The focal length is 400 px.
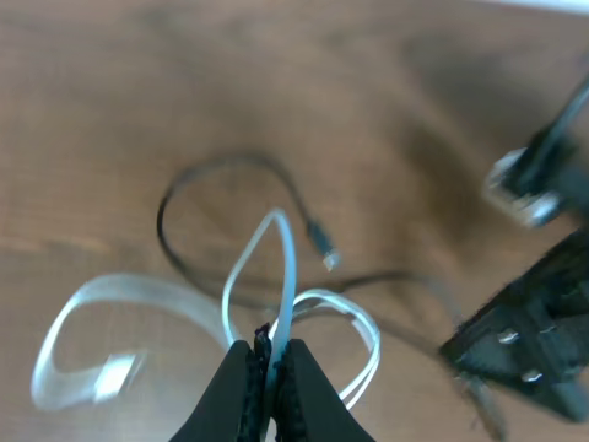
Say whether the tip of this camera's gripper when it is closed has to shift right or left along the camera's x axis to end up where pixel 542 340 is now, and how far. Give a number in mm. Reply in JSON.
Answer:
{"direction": "right", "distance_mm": 132}

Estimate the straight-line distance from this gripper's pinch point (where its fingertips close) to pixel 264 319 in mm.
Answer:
266

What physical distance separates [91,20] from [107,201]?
203 millimetres

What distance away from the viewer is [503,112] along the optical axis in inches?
19.24

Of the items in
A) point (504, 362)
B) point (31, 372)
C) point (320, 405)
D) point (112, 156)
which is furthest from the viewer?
point (112, 156)

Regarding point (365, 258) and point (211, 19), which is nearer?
point (365, 258)

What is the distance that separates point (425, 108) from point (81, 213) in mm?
379

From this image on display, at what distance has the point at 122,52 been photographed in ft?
1.31

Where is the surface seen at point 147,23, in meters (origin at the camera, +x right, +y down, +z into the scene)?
(-0.157, -0.211, 0.414)

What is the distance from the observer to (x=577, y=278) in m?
0.20

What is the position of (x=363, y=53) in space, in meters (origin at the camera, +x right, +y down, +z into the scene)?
(0.080, -0.194, 0.468)

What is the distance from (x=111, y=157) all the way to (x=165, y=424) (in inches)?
9.43

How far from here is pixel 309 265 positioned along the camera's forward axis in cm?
37.9

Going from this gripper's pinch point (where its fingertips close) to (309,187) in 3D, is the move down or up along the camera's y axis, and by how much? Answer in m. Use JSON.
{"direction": "up", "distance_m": 0.068}

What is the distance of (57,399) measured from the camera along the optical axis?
30.0 centimetres

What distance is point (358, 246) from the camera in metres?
0.40

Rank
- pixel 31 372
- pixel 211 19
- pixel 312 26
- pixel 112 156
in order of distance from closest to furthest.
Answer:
pixel 31 372
pixel 112 156
pixel 211 19
pixel 312 26

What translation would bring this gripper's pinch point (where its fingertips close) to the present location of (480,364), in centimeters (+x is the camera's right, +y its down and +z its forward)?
(11.7, 5.1, 14.7)

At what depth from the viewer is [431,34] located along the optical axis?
49.9 centimetres

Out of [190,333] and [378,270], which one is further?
[378,270]

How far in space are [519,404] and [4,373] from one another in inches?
17.84

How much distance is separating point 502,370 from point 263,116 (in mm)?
305

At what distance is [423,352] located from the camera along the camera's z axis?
0.38 m

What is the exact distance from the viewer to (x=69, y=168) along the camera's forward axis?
35.3 cm

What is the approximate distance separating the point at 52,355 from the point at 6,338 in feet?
0.13

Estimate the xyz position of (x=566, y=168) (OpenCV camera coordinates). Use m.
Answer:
(0.150, -0.029, 0.230)

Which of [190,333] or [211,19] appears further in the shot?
[211,19]
